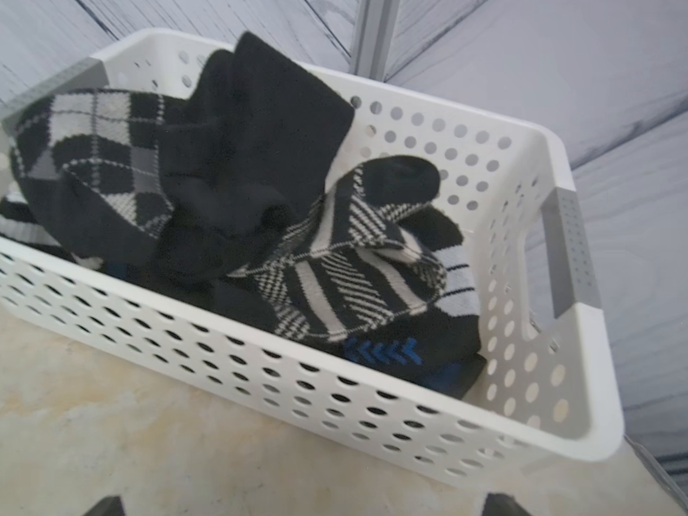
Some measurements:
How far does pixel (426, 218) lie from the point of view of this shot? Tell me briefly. The depth at pixel (426, 218) is 0.206 m.
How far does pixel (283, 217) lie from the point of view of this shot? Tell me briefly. The depth at pixel (283, 217) is 0.167 m.
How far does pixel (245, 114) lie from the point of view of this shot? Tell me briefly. The depth at pixel (245, 114) is 0.191 m.
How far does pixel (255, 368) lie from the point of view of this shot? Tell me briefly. The depth at pixel (255, 368) is 0.141 m.
